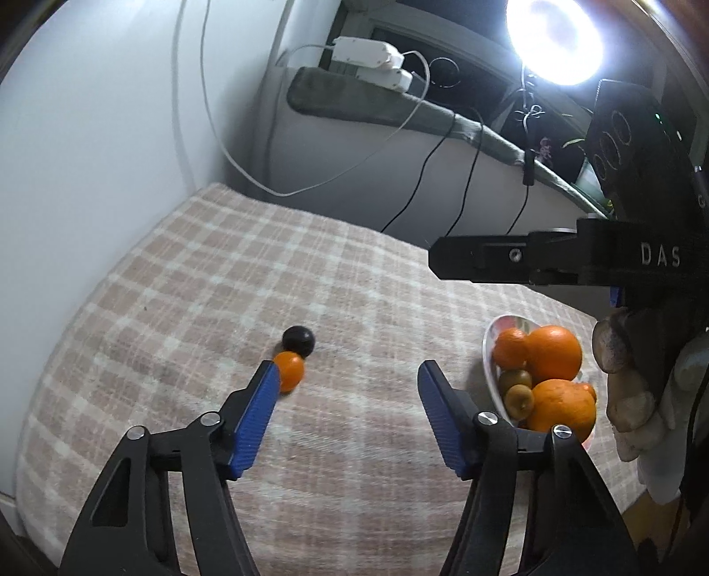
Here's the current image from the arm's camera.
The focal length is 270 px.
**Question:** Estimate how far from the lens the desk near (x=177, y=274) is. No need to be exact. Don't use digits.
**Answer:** Twenty-two centimetres

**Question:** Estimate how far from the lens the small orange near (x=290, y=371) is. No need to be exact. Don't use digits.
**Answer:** Seventeen centimetres

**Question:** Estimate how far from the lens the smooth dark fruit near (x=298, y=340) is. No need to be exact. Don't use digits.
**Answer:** Twenty centimetres

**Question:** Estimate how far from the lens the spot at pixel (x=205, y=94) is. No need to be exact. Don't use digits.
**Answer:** Twenty-three centimetres

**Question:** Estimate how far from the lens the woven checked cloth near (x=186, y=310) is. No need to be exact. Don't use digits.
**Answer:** Twenty centimetres

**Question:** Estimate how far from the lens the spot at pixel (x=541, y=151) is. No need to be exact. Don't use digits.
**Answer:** Eighty-seven centimetres

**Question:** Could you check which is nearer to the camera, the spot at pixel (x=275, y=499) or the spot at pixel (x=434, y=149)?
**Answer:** The spot at pixel (x=275, y=499)

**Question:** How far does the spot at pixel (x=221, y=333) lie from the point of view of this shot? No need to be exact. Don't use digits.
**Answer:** Nineteen centimetres

